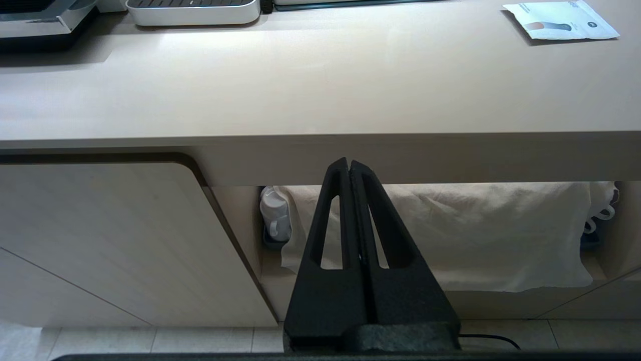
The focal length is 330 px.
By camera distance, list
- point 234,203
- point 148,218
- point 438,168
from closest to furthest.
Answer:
1. point 438,168
2. point 148,218
3. point 234,203

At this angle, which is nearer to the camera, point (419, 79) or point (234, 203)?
point (419, 79)

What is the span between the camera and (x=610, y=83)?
15.14 inches

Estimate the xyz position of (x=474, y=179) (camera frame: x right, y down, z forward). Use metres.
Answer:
(0.199, -0.006, 0.416)

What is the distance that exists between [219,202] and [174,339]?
33.07 inches

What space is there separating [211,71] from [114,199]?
0.219m

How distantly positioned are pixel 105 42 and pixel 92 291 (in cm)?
60.5

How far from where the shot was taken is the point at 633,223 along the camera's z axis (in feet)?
2.222

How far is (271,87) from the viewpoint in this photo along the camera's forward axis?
39.2cm

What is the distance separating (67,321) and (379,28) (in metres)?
1.251

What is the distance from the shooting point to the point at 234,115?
36.5cm

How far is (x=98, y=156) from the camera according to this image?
0.377 metres

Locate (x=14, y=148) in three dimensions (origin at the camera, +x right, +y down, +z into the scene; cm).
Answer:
(-34.4, -4.0, 36.2)

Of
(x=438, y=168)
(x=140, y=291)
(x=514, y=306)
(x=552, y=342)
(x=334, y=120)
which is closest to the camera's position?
(x=334, y=120)

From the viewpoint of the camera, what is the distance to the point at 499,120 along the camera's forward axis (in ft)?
1.155

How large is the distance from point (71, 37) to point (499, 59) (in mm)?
589

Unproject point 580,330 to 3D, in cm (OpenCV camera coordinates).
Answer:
(85.8, 48.2, 105.6)

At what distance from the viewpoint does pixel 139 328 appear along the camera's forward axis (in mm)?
1088

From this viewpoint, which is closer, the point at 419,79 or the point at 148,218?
the point at 419,79

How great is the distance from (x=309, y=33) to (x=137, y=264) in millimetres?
528

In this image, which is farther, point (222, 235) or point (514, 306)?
point (514, 306)

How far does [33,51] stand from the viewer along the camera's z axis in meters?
0.450

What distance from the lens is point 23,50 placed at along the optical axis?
1.456ft
